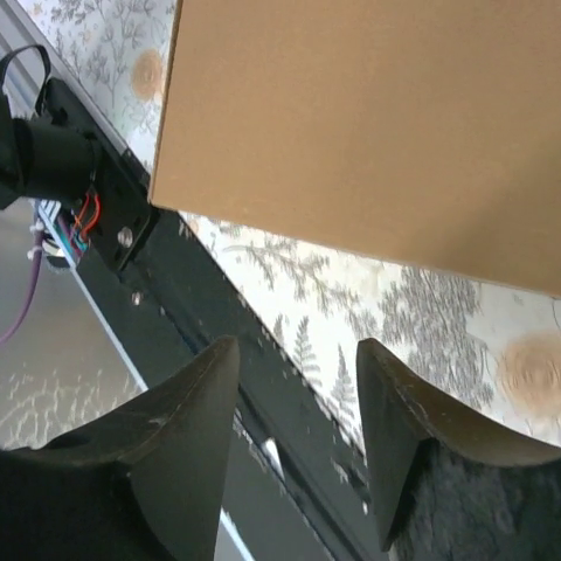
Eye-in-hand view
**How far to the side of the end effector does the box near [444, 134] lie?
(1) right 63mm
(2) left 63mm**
1

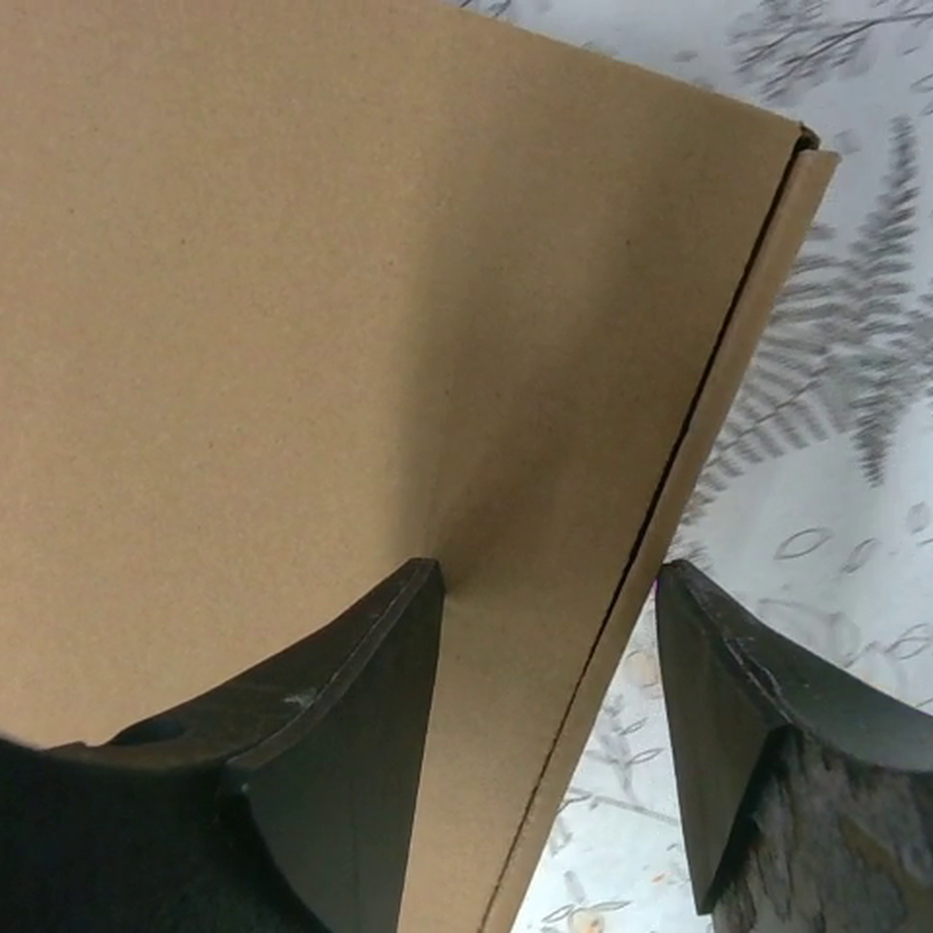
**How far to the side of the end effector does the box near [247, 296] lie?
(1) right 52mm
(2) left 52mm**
2

